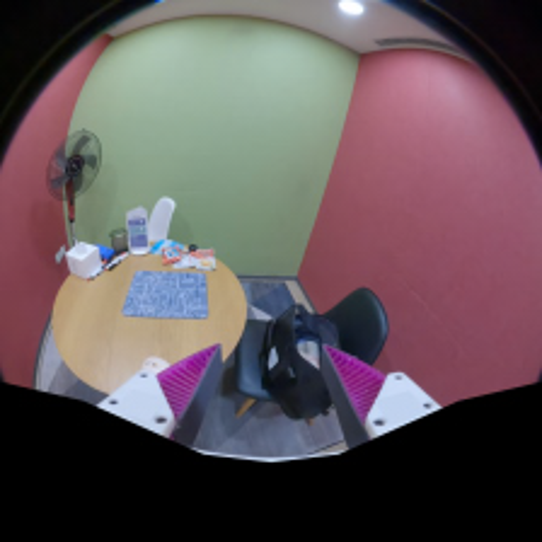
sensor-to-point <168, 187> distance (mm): 1409
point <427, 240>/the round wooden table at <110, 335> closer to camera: round wooden table at <110, 335>
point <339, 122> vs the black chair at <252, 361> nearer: black chair at <252, 361>
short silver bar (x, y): Not in view.
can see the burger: False.
